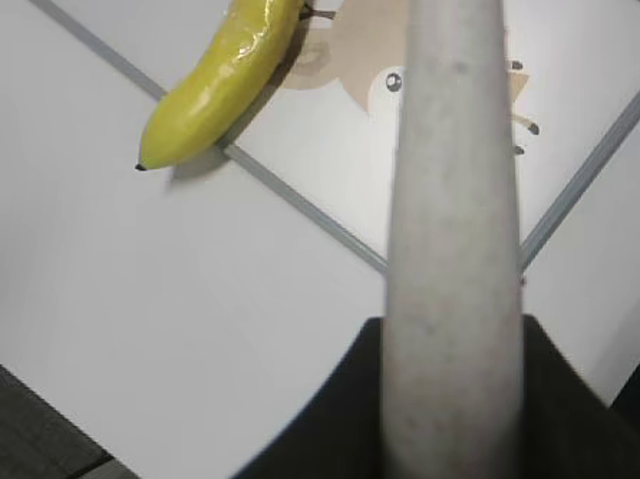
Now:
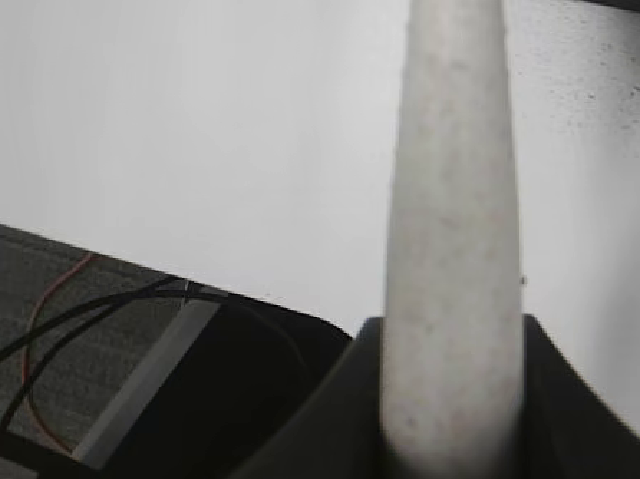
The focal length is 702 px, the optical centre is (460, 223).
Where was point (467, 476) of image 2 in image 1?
moved
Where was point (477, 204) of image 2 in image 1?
moved
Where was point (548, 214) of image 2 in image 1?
out of view
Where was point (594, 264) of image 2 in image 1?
out of view
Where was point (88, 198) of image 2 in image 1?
[184, 465]
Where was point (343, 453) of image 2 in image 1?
on the gripper
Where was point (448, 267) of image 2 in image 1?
moved
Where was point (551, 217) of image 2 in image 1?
out of view
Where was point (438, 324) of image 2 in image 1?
moved
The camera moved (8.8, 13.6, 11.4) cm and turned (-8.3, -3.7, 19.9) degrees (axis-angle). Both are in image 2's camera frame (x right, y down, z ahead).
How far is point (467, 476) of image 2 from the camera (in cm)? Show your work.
Same point in image 1: it moved, so can't triangulate
Depth ≈ 8.8 cm
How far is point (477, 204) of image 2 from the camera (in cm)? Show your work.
Same point in image 1: it moved, so can't triangulate
Depth ≈ 8.9 cm
